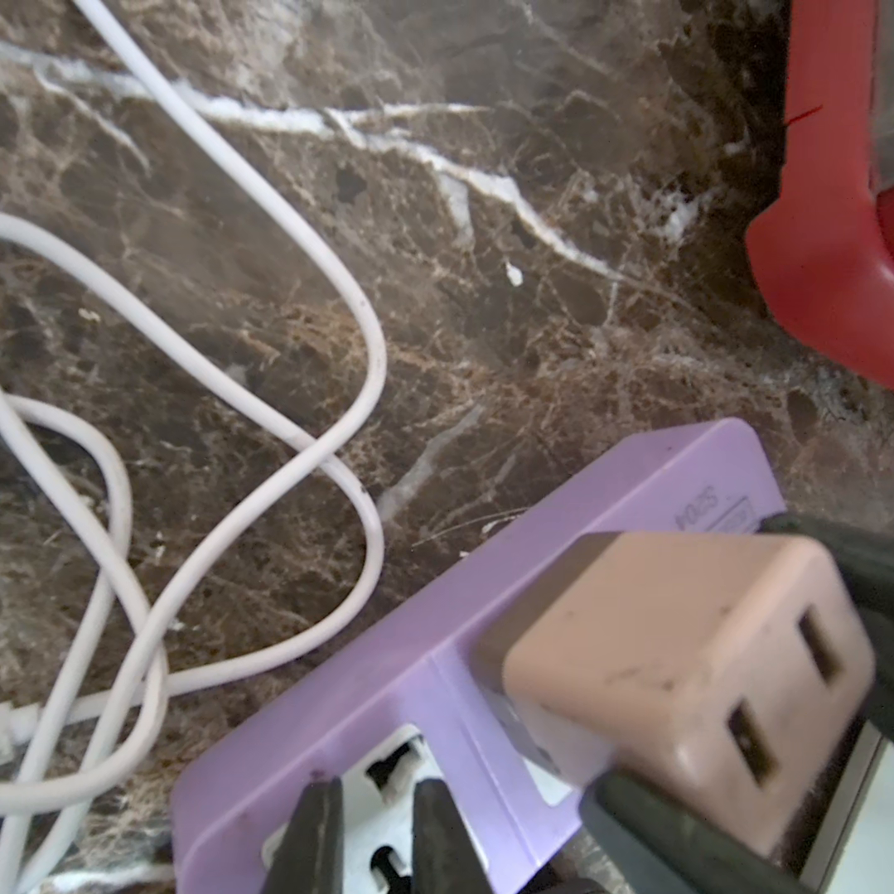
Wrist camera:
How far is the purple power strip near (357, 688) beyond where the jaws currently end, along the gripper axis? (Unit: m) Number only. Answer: 0.020
